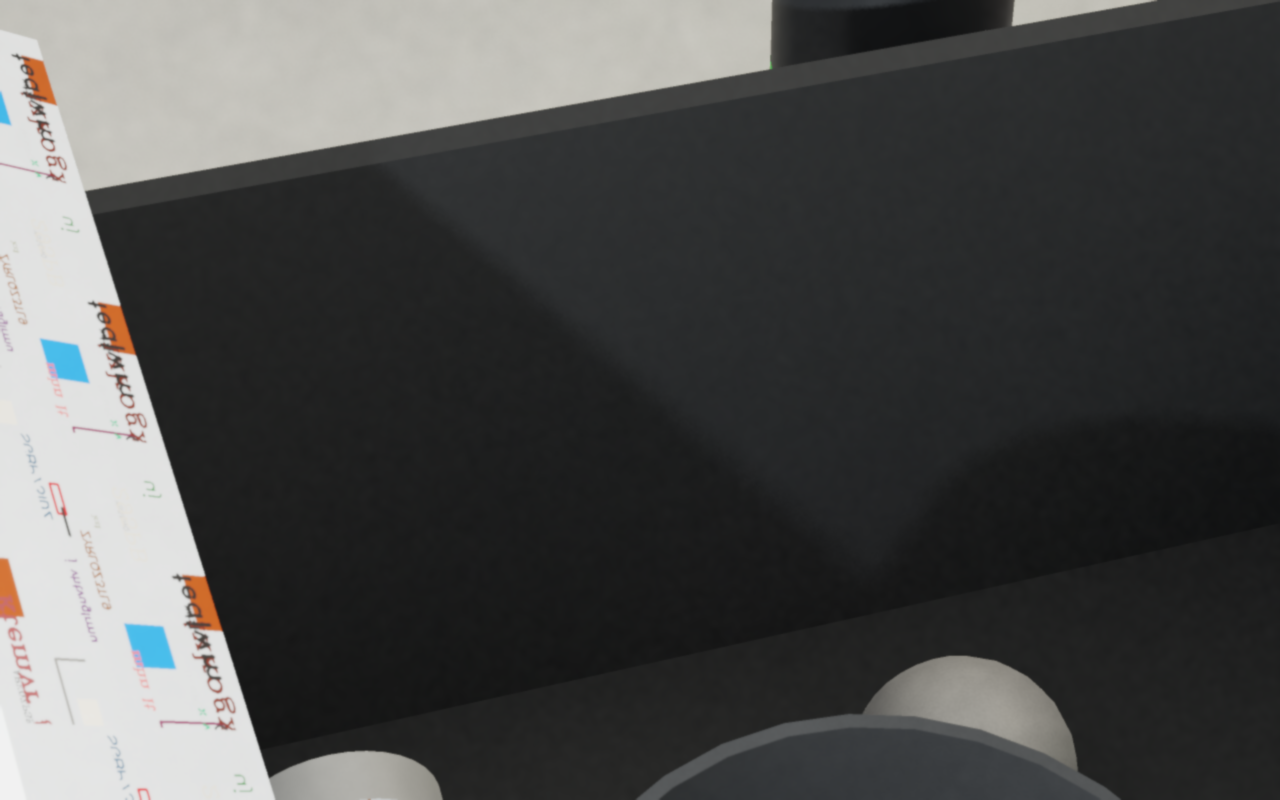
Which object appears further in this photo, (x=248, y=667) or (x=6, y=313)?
(x=248, y=667)

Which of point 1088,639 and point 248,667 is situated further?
point 1088,639

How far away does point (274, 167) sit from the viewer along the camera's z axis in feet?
2.259

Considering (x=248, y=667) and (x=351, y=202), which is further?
(x=248, y=667)

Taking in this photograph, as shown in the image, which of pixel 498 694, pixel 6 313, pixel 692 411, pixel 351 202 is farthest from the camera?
pixel 498 694

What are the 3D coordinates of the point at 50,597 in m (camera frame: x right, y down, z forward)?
(-0.107, 0.036, 0.479)

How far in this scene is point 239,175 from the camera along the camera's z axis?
686mm

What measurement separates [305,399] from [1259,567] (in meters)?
0.337

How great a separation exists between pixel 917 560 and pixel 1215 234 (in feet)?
0.474

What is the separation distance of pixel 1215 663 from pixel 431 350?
284 millimetres

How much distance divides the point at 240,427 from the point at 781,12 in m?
0.217

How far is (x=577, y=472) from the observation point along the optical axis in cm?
78.4

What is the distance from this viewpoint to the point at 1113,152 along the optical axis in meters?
0.760

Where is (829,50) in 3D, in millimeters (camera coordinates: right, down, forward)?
(58, -107, 804)

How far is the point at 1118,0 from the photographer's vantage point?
1.271 m

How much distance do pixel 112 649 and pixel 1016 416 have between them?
40.3 centimetres

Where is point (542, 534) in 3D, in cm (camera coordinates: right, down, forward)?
(-2.9, 4.1, 79.7)

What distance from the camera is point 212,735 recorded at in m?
0.489

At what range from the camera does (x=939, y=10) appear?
791mm

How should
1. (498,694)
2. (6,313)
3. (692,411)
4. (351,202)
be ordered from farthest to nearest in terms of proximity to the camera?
(498,694)
(692,411)
(351,202)
(6,313)

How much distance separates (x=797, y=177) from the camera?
733mm

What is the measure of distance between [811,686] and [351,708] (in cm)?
14.6

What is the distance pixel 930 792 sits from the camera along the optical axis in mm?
592
